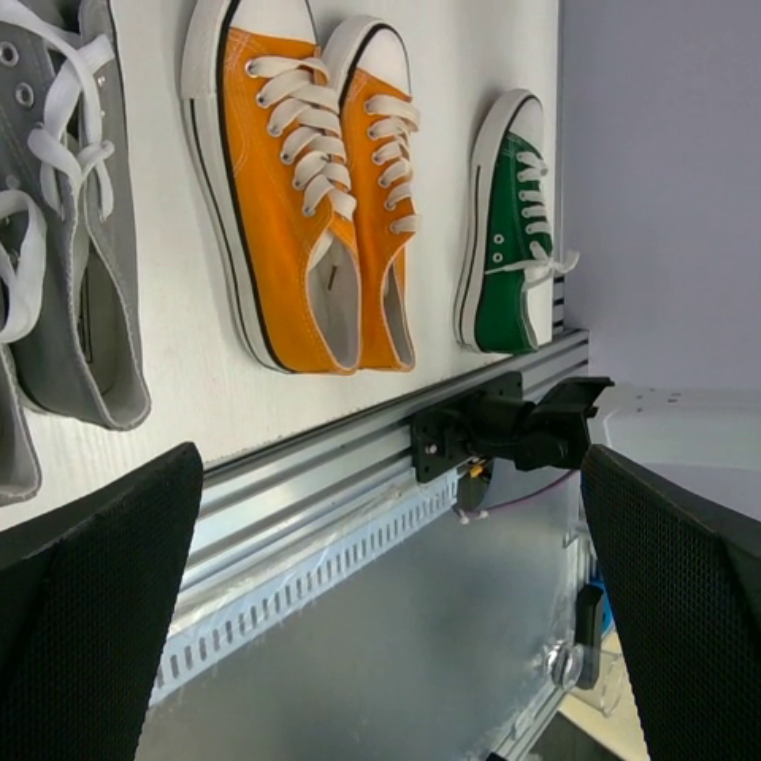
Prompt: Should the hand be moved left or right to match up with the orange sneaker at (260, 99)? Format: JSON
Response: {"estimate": "left"}

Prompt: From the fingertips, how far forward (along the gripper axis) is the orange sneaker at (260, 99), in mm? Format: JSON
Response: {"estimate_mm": 272}

